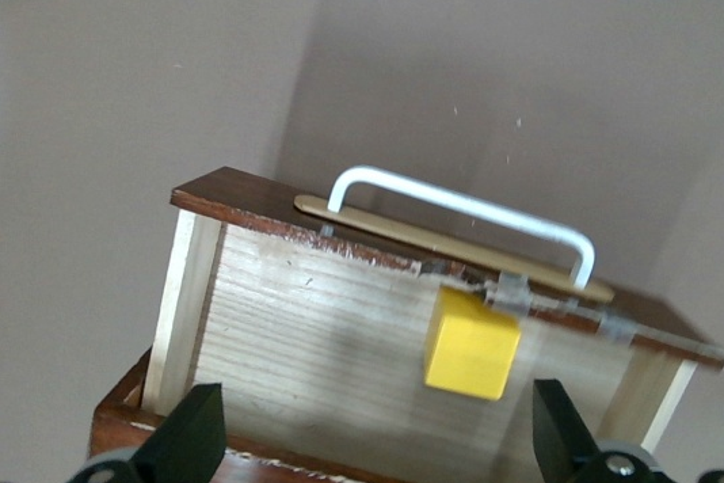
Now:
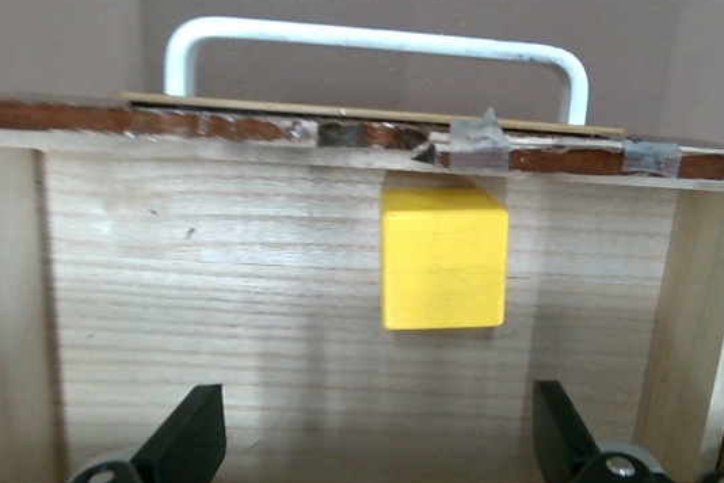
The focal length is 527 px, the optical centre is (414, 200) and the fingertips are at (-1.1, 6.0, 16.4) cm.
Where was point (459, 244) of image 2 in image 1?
[485, 344]
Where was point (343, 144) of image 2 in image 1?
[431, 272]
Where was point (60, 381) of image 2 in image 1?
[198, 353]
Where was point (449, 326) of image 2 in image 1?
[466, 392]
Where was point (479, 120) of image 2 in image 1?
[517, 280]
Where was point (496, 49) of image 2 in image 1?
[539, 230]
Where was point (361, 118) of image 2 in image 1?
[445, 256]
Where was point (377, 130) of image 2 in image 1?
[453, 267]
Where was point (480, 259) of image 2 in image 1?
[496, 357]
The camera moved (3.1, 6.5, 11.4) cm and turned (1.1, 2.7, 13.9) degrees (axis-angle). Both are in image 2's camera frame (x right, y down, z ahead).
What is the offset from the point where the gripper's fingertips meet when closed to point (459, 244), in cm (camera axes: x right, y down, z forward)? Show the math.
Match in image 1: (485, 344)
Lens distortion: small
Corrected for the turn = (485, 344) rotated by (-1.1, -2.7, -13.9) degrees = (494, 336)
Disparity in y = 336 − 244 = 92 px
Pixels from centre = 336 − 200 = 136 px
Depth = (focal length × move down − pixels from centre × move ahead) / disparity = (527 × 6.5 − 136 × 11.4) / 92 = (3425.5 − 1550.4) / 92 = 1875.1 / 92 = 20.4 cm
Right of the camera = (x − centre x) × depth / focal length = (459 − 414) × 20.4 / 527 = 1.7 cm
Down from the camera = (y − centre y) × depth / focal length = (244 − 200) × 20.4 / 527 = 1.7 cm
Offset = (right, down, depth) − fingertips = (1.7, 1.7, 20.4) − (-1.1, 6.0, 16.4) = (2.8, -4.3, 4.0) cm
Between the fingers? no
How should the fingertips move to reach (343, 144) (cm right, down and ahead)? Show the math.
Match in image 1: (431, 272)
Lens distortion: small
Corrected for the turn = (431, 272) rotated by (-1.1, -2.7, -13.9) degrees = (424, 279)
Disparity in y = 279 − 144 = 135 px
Pixels from centre = 279 − 200 = 79 px
Depth = (focal length × move down − pixels from centre × move ahead) / disparity = (527 × 6.5 − 79 × 11.4) / 135 = (3425.5 − 900.6) / 135 = 2524.9 / 135 = 18.7 cm
Right of the camera = (x − centre x) × depth / focal length = (343 − 414) × 18.7 / 527 = -2.5 cm
Down from the camera = (y − centre y) × depth / focal length = (144 − 200) × 18.7 / 527 = -2.0 cm
Offset = (right, down, depth) − fingertips = (-2.5, -2.0, 18.7) − (-1.1, 6.0, 16.4) = (-1.4, -8.0, 2.3) cm
Between the fingers? no
